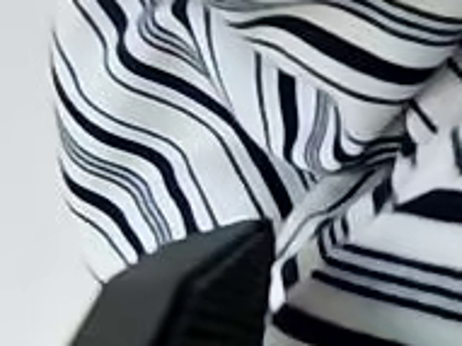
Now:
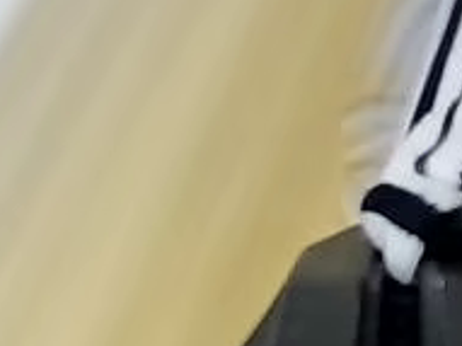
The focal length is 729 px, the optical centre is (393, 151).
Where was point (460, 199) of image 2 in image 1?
moved
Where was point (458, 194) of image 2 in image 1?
moved
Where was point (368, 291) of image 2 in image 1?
on the gripper
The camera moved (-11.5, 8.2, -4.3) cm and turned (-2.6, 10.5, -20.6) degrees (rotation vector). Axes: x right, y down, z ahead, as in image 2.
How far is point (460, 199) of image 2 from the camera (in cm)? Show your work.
Match in image 1: it moved, so can't triangulate
Depth ≈ 8.6 cm
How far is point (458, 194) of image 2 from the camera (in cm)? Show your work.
Match in image 1: it moved, so can't triangulate
Depth ≈ 8.7 cm
